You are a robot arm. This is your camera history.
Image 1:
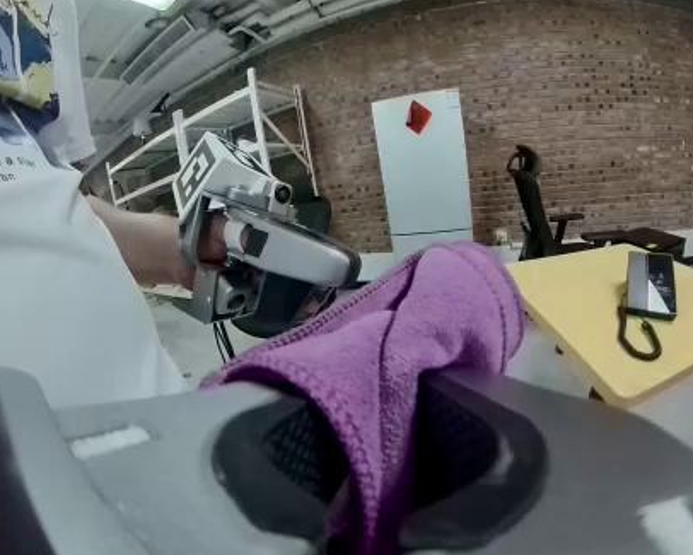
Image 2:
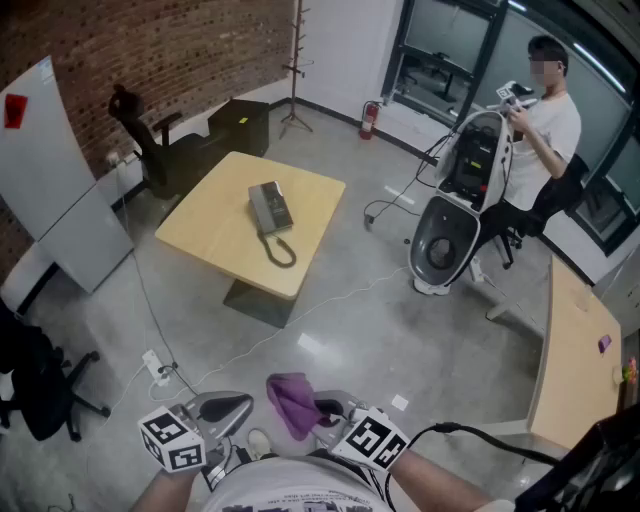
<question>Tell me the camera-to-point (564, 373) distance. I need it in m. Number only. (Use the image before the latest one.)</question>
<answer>1.02</answer>
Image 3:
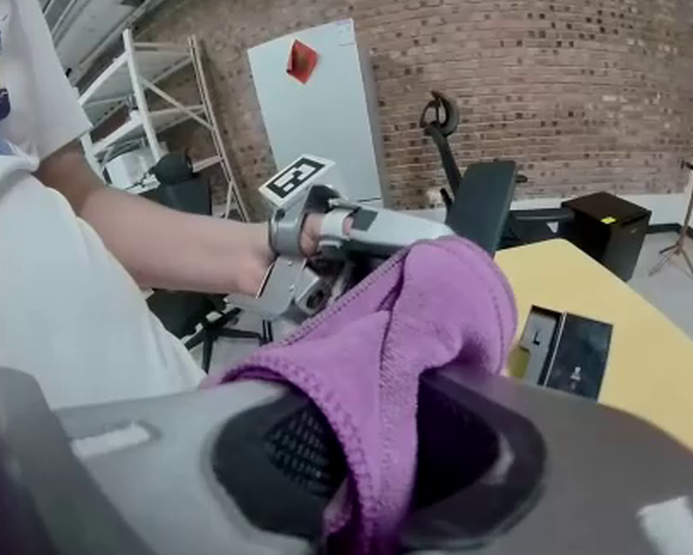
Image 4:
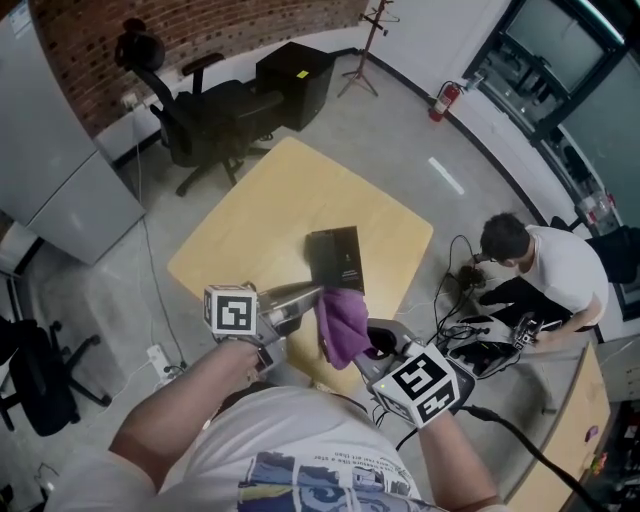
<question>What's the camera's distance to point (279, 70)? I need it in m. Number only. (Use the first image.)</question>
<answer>1.91</answer>
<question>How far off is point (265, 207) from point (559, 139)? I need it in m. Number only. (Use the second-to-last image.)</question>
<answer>2.24</answer>
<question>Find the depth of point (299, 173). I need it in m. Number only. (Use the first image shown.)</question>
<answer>2.22</answer>
